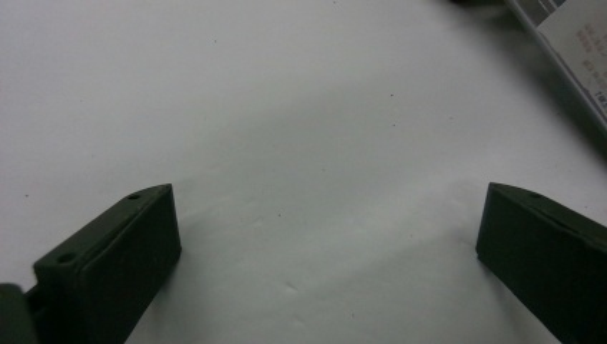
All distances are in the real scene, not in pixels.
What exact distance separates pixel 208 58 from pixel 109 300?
119 millimetres

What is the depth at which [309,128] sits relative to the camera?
143 mm

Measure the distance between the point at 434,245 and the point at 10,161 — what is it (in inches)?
6.88

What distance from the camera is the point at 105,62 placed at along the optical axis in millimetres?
145

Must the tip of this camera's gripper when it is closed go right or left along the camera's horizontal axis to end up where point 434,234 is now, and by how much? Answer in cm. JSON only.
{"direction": "right", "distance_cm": 4.5}

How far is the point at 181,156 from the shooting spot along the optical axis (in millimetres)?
131

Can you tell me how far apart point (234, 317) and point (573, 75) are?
18.9 centimetres

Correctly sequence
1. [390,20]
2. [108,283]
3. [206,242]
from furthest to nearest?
[390,20], [206,242], [108,283]

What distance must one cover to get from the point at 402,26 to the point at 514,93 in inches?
2.73

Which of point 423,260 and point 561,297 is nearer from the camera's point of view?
point 561,297

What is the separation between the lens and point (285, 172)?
5.27 inches

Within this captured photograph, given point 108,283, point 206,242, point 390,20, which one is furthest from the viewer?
point 390,20

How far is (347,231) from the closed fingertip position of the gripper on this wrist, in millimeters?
23

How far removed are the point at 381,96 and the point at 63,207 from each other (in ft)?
0.47

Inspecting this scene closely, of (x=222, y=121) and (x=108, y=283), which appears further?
(x=222, y=121)

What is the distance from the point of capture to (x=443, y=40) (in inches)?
6.76

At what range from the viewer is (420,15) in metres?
0.18

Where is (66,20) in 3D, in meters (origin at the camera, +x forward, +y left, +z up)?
(0.151, 0.116, 0.074)

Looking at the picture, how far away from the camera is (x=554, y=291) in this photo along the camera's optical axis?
7.3 cm

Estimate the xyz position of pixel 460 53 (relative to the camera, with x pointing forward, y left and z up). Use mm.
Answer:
(169, -86, 65)

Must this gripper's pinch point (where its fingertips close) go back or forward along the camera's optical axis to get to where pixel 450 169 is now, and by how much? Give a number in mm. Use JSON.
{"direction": "forward", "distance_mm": 27}

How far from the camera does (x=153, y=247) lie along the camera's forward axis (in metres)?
0.08

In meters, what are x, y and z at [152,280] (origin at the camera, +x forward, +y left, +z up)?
(0.081, 0.040, -0.028)

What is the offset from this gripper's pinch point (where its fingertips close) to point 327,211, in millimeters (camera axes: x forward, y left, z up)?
(16, 0, -9)

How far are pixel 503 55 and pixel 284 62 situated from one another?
122mm

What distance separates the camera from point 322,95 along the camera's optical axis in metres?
0.15

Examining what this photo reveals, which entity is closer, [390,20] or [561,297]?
[561,297]
